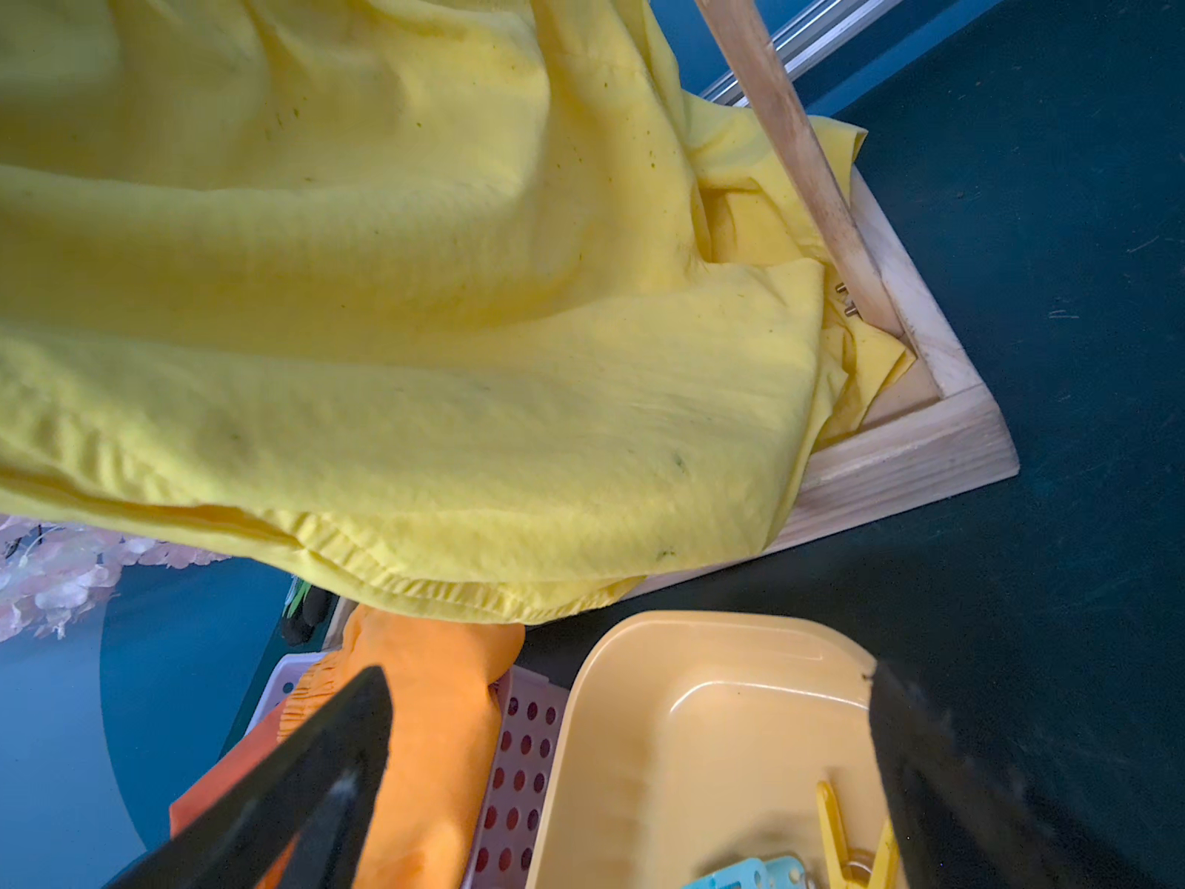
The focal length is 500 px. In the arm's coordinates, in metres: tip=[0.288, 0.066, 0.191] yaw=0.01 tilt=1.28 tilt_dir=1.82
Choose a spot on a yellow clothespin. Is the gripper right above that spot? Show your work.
Yellow clothespin: pixel (835, 841)
Where the gripper would land: (904, 808)
Gap right in the image ≈ -0.027 m
Gap up in the image ≈ -0.010 m
Image right, in the arm's axes = (cos(yaw), sin(yaw)) = (cos(0.01), sin(0.01)) = (1.000, 0.010)
Image up, in the arm's axes = (-sin(yaw), cos(yaw)) = (-0.010, 1.000)
Move = gap right * image right + gap up * image up = -0.027 * (1.000, 0.010) + (-0.010) * (-0.010, 1.000) = (-0.027, -0.010) m
Target = tip + move = (0.288, 0.066) + (-0.027, -0.010) = (0.261, 0.056) m
Length of the move = sqrt((-0.027)^2 + (-0.010)^2) = 0.029 m
Lined up (within 0.02 m)? 0.029 >= 0.02, so no
